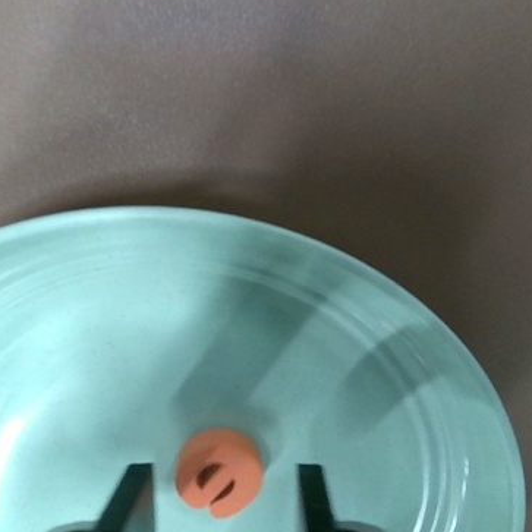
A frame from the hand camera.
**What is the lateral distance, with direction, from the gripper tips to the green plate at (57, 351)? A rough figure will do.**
0.04 metres to the left

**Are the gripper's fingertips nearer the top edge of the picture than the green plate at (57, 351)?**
no

